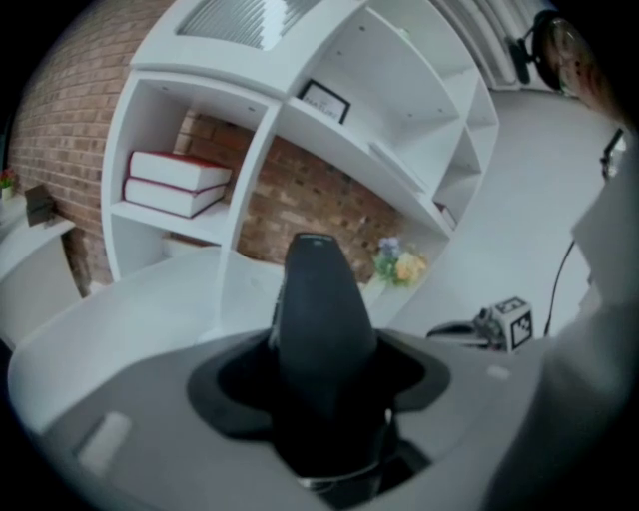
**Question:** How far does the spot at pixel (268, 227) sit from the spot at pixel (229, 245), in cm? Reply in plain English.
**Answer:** That's roughly 32.6 centimetres.

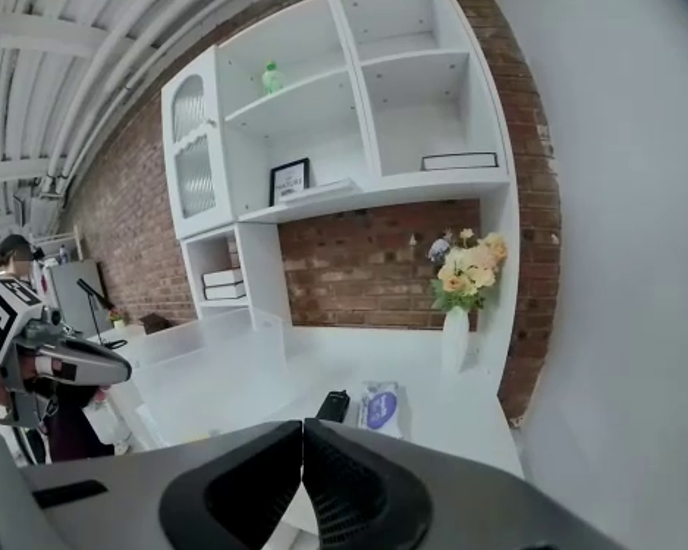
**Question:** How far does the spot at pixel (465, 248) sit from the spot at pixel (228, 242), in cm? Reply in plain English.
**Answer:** That's roughly 88.8 centimetres.

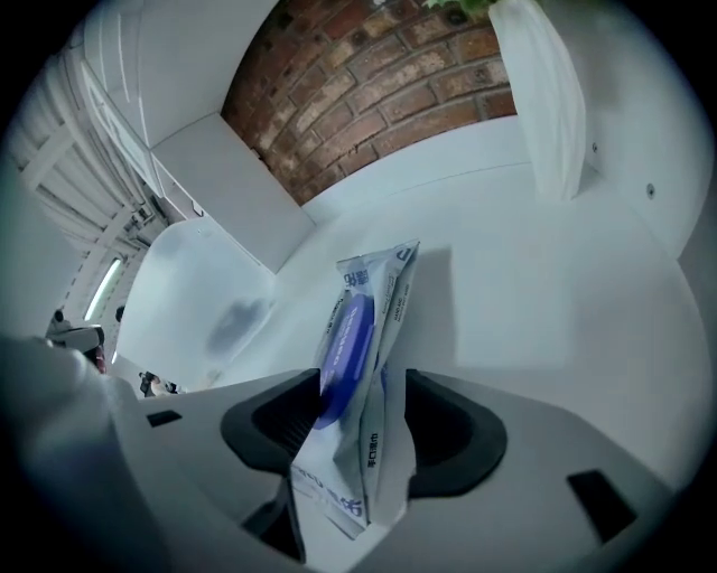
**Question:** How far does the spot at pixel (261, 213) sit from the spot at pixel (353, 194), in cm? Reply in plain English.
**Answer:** That's roughly 26.7 centimetres.

